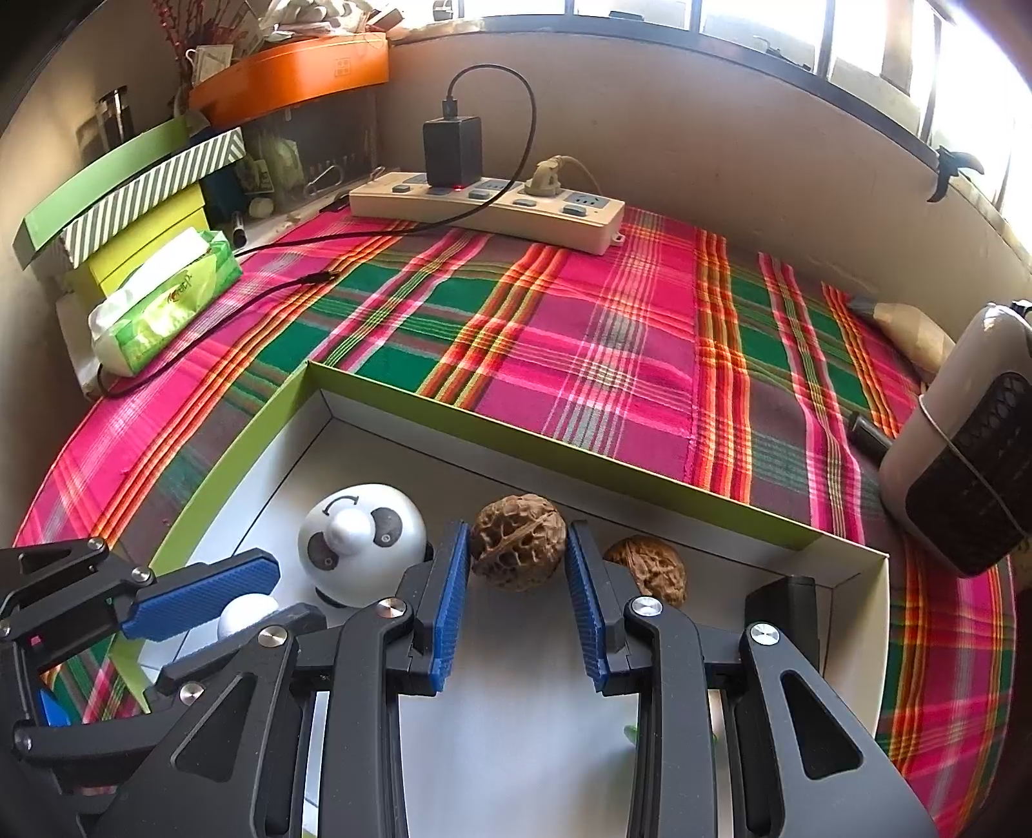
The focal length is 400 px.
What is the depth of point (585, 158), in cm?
36.1
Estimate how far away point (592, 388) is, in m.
0.18
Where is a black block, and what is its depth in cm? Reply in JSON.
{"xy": [784, 600], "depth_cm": 9.6}
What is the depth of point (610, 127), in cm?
32.5
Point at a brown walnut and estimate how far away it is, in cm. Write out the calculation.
Location: (518, 542)
Edge pixels: (518, 494), (518, 591)
Size in the image = 591 - 494 = 97 px
True size ≈ 2.8 cm
Depth = focal length · true size / size in the image = 400 · 2.8 / 97 = 11.5 cm
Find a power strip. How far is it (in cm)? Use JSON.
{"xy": [522, 220], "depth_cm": 27.5}
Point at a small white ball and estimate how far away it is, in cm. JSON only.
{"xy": [249, 613], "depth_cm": 9.0}
